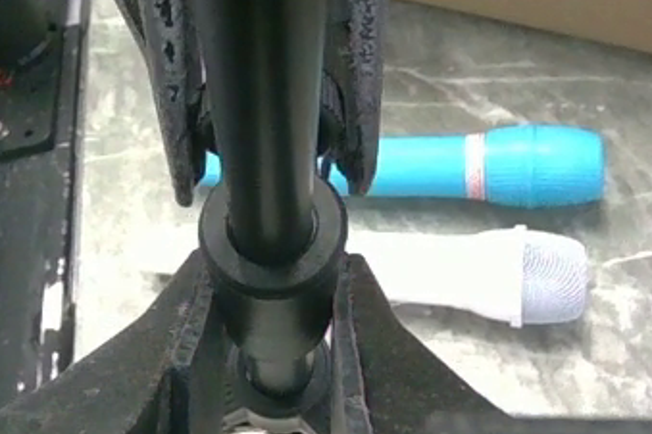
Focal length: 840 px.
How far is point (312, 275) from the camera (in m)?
0.111
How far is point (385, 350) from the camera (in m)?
0.095
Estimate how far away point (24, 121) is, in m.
0.559
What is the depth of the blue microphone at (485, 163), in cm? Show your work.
Real span ≈ 3.6 cm
Endpoints: (485, 133), (485, 200)
Apparent span = 200 − 133 = 67 px
Depth = focal length × real span ÷ apparent span = 840 × 3.6 ÷ 67 = 45.1 cm
